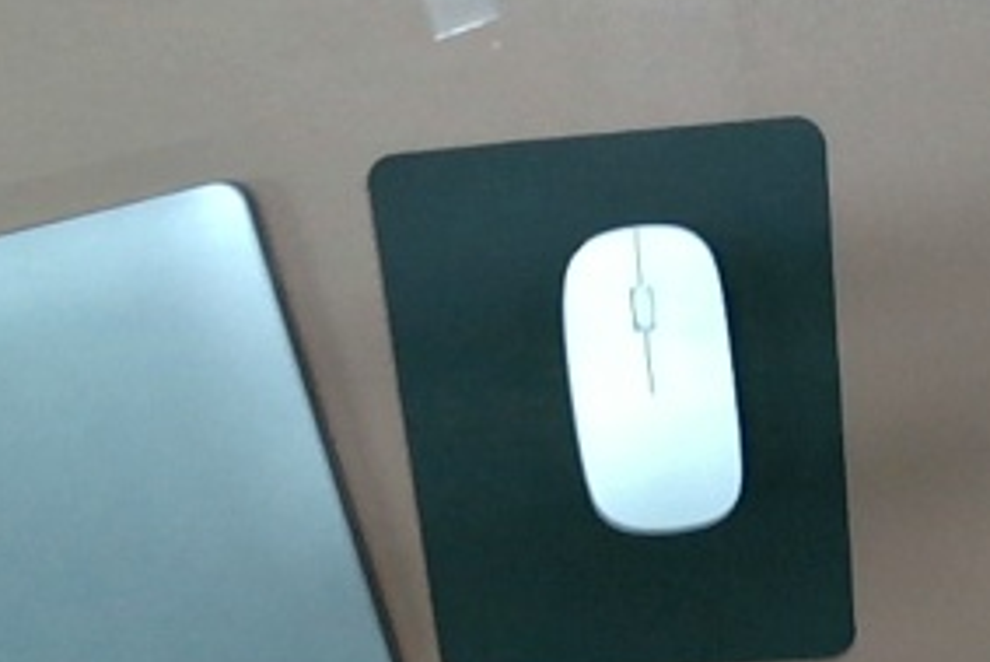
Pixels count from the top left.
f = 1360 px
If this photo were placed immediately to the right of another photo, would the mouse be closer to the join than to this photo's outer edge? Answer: No
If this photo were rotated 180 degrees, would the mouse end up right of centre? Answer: No
